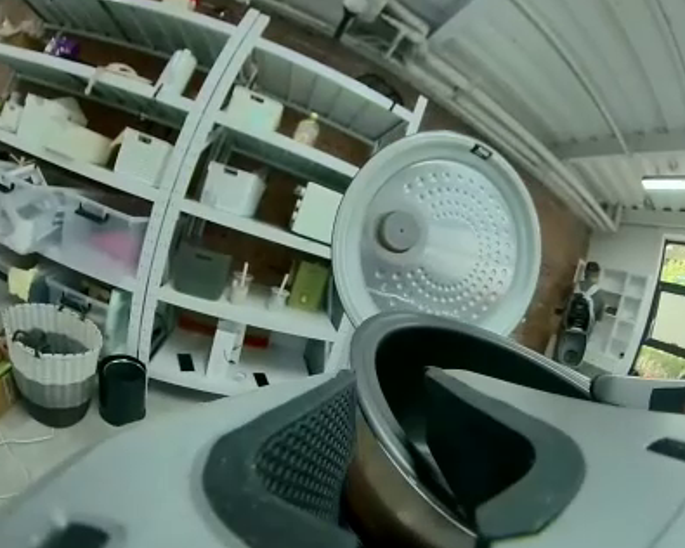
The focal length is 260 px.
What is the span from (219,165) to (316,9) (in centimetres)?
135.7

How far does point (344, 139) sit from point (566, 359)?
138.53 inches

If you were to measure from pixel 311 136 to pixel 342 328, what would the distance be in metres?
1.000

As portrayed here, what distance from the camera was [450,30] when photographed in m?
1.225

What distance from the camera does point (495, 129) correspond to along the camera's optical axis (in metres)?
1.858

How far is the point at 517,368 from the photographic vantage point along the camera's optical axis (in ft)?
0.577

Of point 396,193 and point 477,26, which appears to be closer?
point 396,193

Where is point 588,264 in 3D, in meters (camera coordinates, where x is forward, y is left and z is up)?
(2.833, -3.542, 0.038)

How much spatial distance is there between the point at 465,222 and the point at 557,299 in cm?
395.9

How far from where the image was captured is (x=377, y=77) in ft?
3.711

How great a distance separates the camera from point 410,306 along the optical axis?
0.919ft

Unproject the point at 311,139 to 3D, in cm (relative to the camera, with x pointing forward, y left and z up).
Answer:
(121.9, 17.2, 66.8)

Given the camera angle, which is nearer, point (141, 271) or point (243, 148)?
point (141, 271)

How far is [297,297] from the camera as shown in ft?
5.066

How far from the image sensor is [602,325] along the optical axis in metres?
2.575

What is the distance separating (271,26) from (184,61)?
0.922m

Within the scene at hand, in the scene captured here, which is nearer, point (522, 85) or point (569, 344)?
point (522, 85)

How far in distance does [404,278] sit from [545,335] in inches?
158.73

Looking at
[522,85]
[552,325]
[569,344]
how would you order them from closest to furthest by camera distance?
[522,85]
[569,344]
[552,325]

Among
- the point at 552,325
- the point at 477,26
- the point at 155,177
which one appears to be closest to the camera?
the point at 155,177

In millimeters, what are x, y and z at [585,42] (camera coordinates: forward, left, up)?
(856, -1541, 1497)

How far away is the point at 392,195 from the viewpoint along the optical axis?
260 mm

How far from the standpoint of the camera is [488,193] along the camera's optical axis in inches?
10.91
